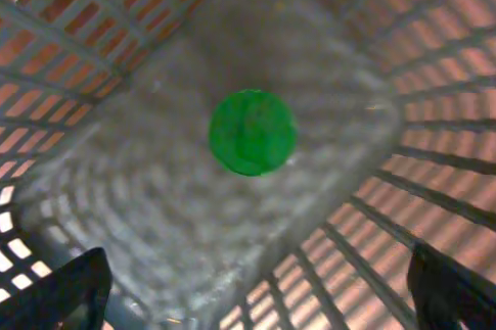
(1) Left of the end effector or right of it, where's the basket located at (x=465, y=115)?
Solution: right
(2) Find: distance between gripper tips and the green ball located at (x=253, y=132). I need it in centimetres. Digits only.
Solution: 16
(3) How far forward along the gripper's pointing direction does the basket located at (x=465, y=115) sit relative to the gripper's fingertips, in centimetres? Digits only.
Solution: 17
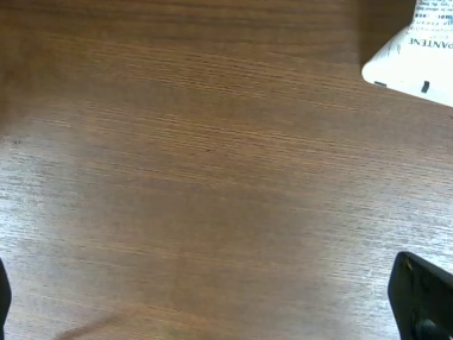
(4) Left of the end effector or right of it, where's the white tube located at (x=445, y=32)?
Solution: right
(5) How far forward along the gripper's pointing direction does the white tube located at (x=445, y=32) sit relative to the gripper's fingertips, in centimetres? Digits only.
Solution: 13
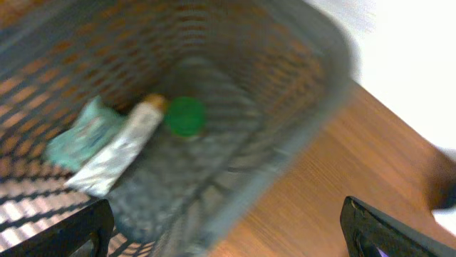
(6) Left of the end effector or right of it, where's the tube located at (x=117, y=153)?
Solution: left
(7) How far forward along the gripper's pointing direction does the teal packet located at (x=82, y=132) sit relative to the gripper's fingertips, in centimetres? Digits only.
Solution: 27
